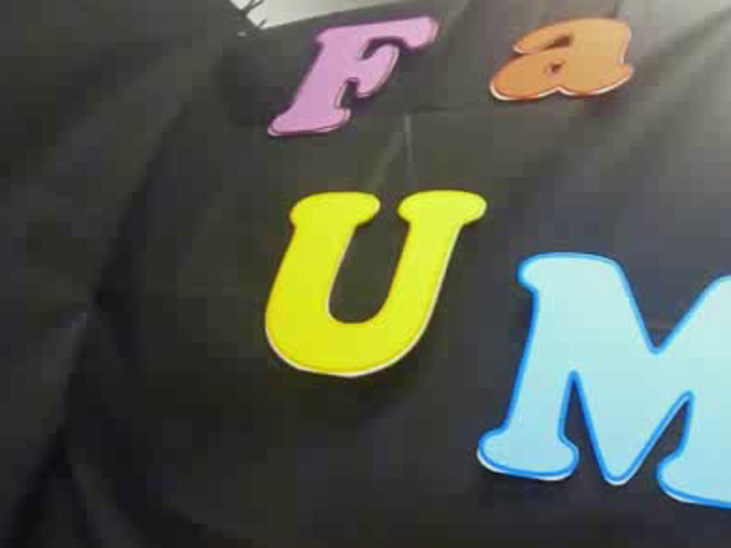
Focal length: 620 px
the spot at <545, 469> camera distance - 22.4 in
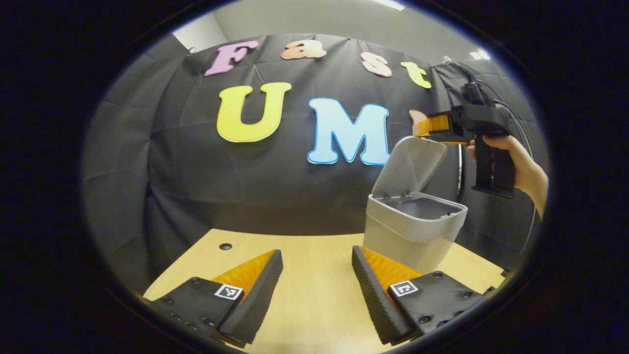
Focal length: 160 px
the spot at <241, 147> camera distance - 24.4 in
